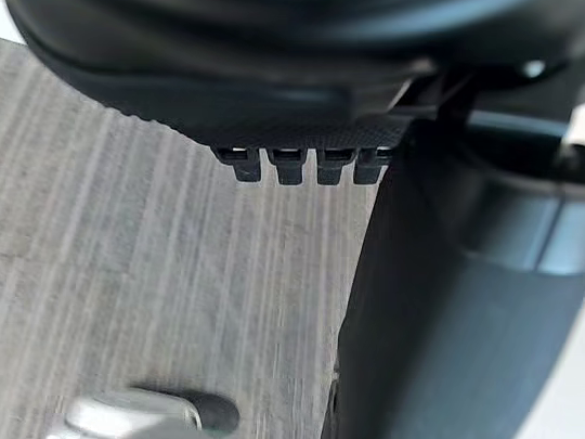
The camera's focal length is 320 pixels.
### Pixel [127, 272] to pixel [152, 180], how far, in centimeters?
Approx. 18.4 centimeters

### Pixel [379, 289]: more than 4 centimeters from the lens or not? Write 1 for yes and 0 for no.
1

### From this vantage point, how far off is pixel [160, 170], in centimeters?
Approx. 65.7 centimeters

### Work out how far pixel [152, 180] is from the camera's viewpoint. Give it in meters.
Approx. 0.643 meters

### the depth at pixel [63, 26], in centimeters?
Approx. 4.7 centimeters

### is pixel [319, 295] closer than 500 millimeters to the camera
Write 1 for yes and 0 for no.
0

